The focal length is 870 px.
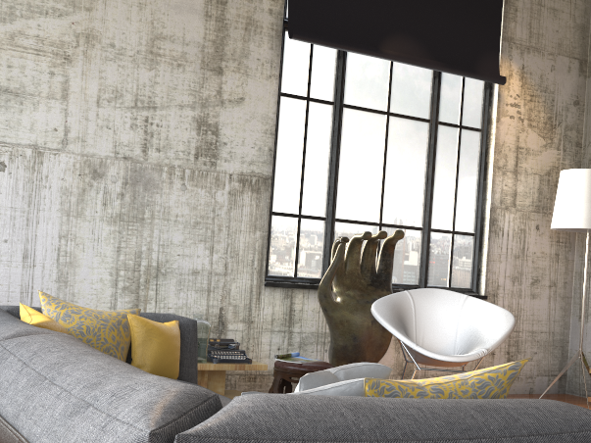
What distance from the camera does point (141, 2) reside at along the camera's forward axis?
6.78m

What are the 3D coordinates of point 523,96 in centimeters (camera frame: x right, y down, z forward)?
(229, -126, 898)

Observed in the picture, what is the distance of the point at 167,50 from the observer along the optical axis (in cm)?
689

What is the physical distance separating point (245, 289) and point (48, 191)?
185 centimetres

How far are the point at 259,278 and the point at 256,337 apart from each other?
497 mm

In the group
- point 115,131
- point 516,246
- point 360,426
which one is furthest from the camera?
point 516,246

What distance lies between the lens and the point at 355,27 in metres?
7.84

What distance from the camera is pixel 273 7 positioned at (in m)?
7.42

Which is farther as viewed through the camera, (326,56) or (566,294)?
(566,294)

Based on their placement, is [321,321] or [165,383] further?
[321,321]

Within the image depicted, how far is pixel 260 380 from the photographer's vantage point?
7.32m

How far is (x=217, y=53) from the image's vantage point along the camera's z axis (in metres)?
7.13

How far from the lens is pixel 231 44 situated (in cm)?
720

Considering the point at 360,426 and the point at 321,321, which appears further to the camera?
the point at 321,321

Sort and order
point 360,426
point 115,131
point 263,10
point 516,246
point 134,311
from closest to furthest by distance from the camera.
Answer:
point 360,426
point 134,311
point 115,131
point 263,10
point 516,246

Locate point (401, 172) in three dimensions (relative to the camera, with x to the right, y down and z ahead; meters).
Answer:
(0.99, -0.45, 8.27)

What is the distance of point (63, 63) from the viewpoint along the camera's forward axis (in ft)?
21.1

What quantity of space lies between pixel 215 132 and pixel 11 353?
184 inches

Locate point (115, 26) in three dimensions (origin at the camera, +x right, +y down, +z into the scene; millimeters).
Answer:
(-1390, -1499, 6662)

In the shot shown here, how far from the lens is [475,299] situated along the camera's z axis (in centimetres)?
677

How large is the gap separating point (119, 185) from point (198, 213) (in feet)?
2.34

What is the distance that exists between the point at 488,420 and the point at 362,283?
5.36m

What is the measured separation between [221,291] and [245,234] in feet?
1.71
